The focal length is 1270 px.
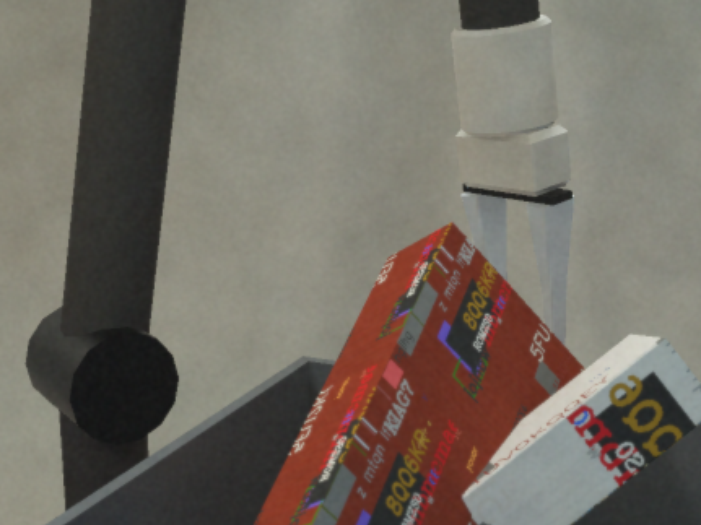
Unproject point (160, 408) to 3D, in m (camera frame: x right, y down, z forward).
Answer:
(-0.107, 0.083, 0.708)

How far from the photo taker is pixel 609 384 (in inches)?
18.88

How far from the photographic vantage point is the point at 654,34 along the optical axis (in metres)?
1.072

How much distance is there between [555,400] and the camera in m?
0.510

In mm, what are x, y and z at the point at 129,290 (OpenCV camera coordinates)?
(-122, 15, 695)

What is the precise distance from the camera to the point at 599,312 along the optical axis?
3.705ft

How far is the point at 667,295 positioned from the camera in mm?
1126

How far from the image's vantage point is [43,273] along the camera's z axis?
111.7cm

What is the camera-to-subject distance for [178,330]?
44.50 inches

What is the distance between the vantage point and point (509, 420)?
1.688 feet

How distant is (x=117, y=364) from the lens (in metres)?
0.688
